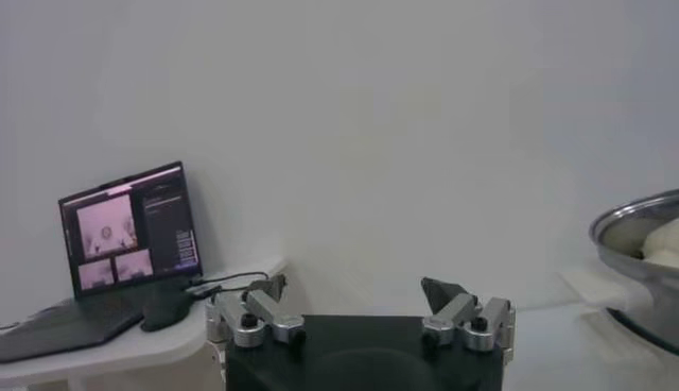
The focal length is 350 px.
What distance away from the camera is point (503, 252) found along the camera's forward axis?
65.2 centimetres

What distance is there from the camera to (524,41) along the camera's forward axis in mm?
606

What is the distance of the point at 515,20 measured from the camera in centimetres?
60.5

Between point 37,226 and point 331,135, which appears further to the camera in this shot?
point 37,226

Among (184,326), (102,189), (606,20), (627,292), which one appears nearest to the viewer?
(627,292)

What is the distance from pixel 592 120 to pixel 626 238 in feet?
0.901

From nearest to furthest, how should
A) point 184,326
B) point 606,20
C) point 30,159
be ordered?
point 184,326 → point 606,20 → point 30,159

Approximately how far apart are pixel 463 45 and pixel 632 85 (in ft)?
0.936

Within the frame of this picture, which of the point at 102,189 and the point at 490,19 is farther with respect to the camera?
the point at 102,189

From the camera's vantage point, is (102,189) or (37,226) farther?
(37,226)

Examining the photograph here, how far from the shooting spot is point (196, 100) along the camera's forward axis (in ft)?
2.475

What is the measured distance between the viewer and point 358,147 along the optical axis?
69.0 centimetres

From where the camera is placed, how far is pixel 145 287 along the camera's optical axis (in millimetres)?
739

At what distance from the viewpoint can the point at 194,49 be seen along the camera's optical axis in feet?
2.436

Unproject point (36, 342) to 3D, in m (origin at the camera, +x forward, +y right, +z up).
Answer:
(0.571, -0.503, -0.239)

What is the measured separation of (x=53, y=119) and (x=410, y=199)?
870 mm

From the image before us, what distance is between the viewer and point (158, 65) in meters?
0.765

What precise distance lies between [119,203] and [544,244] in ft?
2.928

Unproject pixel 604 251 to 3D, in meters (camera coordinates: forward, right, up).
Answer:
(0.333, 0.253, -0.052)

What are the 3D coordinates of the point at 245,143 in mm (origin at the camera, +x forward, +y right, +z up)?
(740, -203, 113)

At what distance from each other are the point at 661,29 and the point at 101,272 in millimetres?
1183

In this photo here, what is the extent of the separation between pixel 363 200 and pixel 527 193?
0.303 metres

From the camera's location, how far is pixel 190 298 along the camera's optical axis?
569 millimetres
